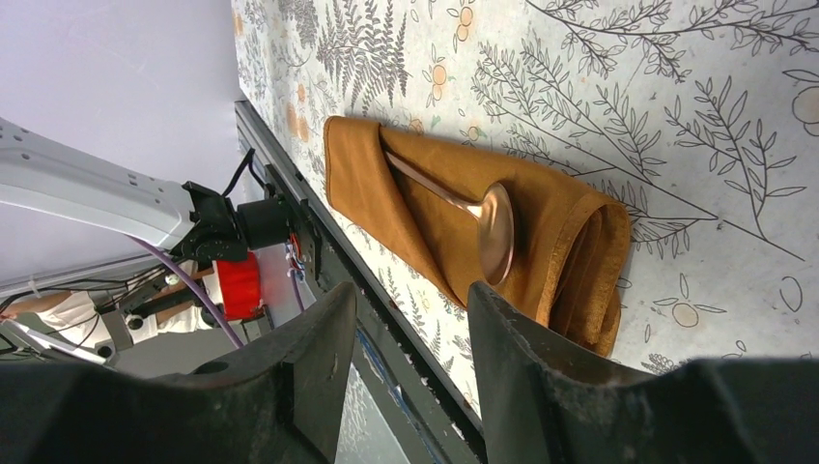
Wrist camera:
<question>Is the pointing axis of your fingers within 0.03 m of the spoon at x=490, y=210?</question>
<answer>nope</answer>
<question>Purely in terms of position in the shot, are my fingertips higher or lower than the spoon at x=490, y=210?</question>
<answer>lower</answer>
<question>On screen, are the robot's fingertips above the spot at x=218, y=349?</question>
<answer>yep</answer>
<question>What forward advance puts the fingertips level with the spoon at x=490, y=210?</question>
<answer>around 61 mm</answer>
